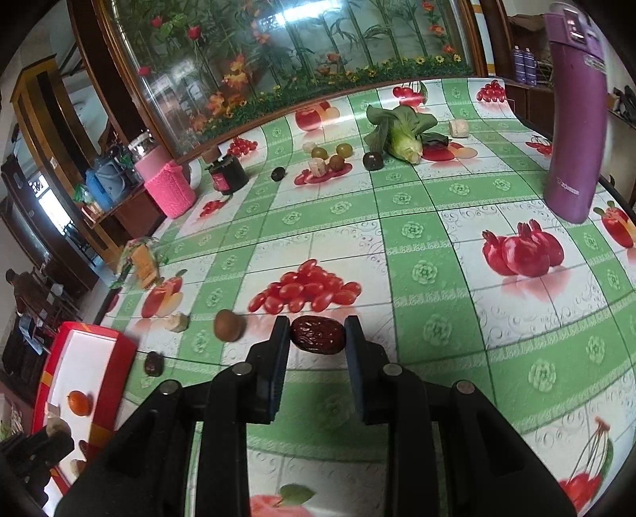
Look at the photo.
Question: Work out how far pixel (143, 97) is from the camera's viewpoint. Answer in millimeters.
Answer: about 888 millimeters

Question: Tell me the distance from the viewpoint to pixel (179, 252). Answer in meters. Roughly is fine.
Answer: about 0.33 meters

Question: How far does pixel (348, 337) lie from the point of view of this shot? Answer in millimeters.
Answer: about 103 millimeters

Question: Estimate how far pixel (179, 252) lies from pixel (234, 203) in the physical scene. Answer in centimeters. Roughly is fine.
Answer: about 12 centimeters

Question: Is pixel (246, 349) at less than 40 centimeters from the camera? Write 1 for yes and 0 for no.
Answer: 1

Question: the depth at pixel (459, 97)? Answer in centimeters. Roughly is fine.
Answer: about 34 centimeters

